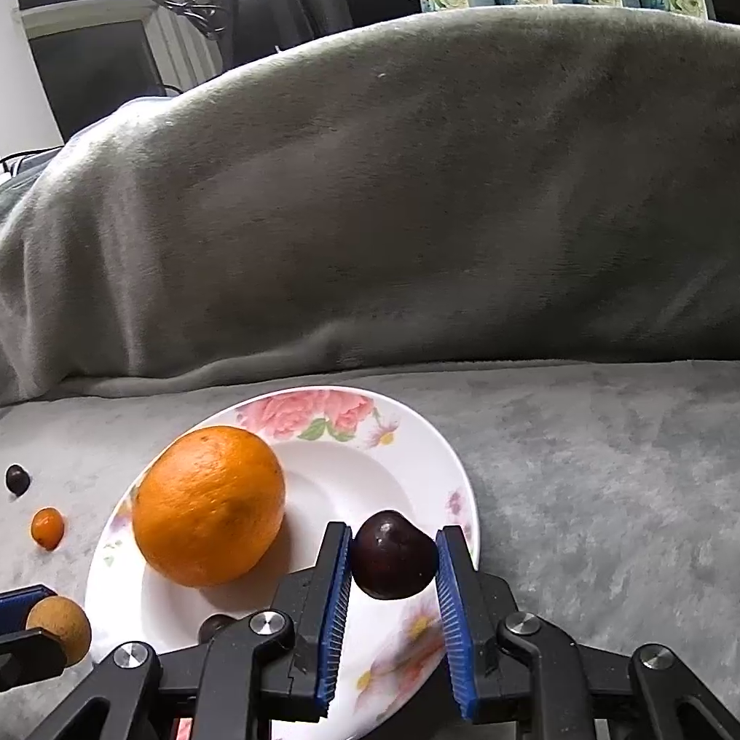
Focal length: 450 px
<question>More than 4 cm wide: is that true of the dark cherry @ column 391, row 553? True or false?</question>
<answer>False.</answer>
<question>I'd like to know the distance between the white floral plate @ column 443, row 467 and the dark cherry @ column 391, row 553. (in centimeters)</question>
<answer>roughly 6.7 cm</answer>
